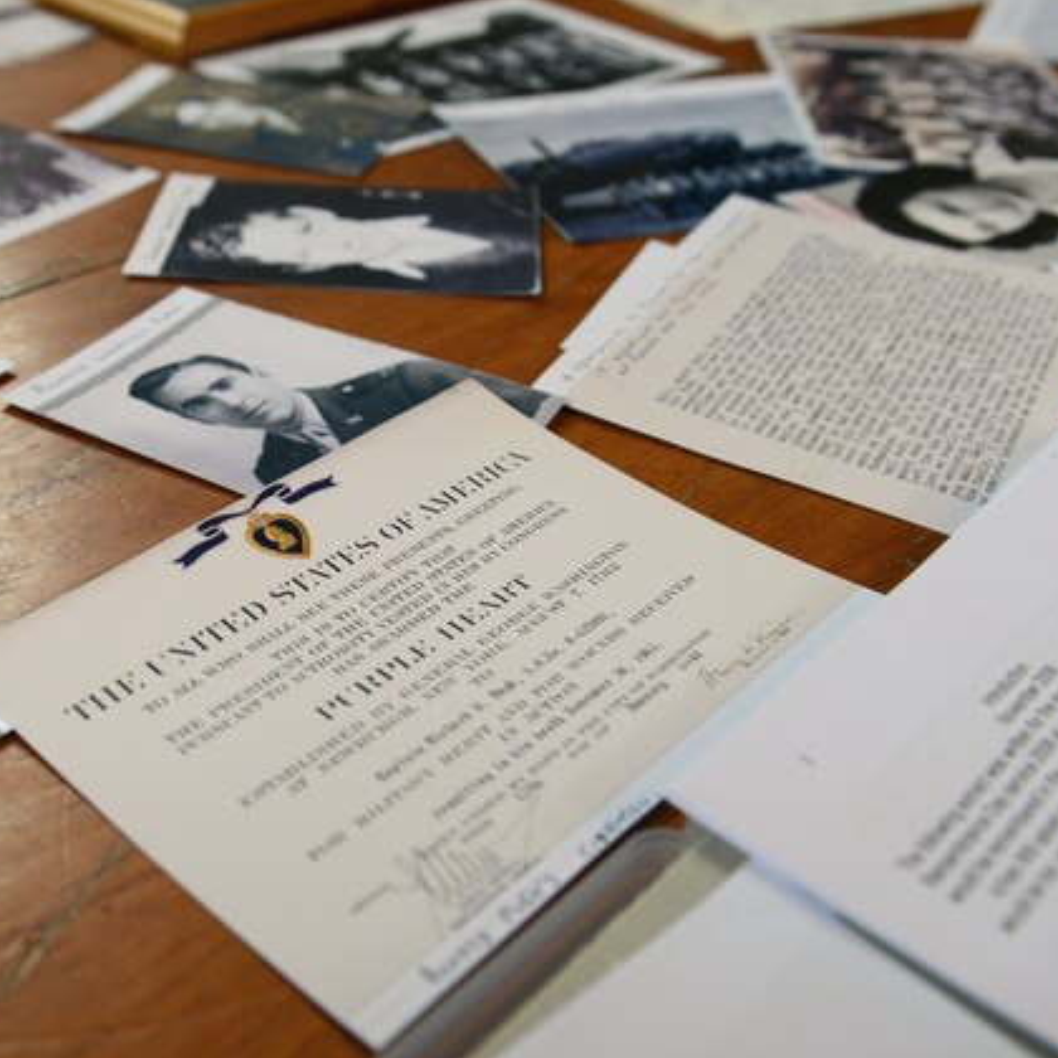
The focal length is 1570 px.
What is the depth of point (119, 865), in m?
0.455
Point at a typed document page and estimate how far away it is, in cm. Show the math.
Pixel: (401, 693)
Edge pixels: (76, 784), (840, 580)
Size in pixels = √((840 − 76)² + (784 − 580)²) = 791 px
Real size ≈ 25.4 cm
Distance from the camera = focal length × real size ÷ size in pixels = 1570 × 25.4 ÷ 791 = 50.4 cm
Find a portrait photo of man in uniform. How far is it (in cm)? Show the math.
Pixel: (245, 391)
Edge pixels: (18, 391), (557, 401)
Size in pixels = √((557 − 18)² + (401 − 391)²) = 539 px
Real size ≈ 22.3 cm
Distance from the camera = focal length × real size ÷ size in pixels = 1570 × 22.3 ÷ 539 = 65.0 cm
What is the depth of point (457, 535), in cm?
56.0
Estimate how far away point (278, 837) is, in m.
0.458
